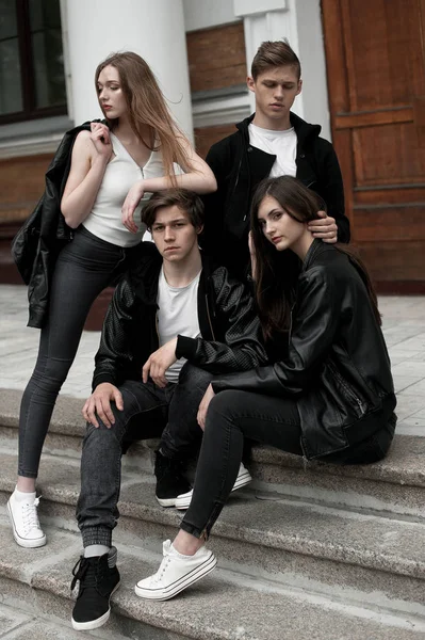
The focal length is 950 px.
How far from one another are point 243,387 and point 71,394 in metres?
1.78

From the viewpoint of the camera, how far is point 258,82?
141 inches

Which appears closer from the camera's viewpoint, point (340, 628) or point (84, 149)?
point (340, 628)

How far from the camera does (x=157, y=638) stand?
324 centimetres

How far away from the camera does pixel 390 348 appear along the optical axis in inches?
207

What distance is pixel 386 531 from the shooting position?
128 inches

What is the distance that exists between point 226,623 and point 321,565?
414 millimetres

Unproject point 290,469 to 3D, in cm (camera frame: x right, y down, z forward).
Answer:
(29, 57, 360)

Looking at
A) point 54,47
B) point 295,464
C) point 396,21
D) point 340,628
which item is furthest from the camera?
point 54,47

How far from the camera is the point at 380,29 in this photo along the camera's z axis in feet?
21.0

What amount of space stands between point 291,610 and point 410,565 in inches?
16.5

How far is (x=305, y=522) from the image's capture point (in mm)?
3410

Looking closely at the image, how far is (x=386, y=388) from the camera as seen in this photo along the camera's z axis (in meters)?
3.21

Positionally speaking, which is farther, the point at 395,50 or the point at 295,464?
the point at 395,50

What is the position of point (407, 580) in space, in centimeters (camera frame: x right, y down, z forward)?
(63, 84, 308)

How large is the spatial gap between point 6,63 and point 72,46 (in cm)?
284

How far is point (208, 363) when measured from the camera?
346 cm

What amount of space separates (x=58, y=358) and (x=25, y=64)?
5935mm

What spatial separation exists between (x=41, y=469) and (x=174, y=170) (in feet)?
5.04

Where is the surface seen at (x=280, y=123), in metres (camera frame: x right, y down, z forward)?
(0.27, -0.77, 3.72)

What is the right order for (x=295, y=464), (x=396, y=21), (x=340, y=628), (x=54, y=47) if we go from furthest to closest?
(x=54, y=47), (x=396, y=21), (x=295, y=464), (x=340, y=628)

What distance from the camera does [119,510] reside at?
3834mm

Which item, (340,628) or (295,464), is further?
(295,464)
